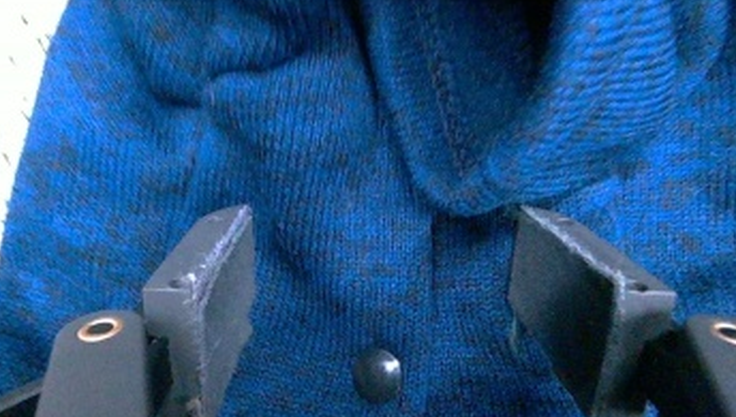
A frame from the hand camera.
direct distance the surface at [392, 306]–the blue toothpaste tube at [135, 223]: no blue toothpaste tube in view
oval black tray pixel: not in view
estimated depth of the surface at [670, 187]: 11.5 centimeters
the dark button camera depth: 12.0 centimeters
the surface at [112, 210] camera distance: 11.5 centimeters
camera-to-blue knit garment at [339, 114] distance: 12.3 centimeters
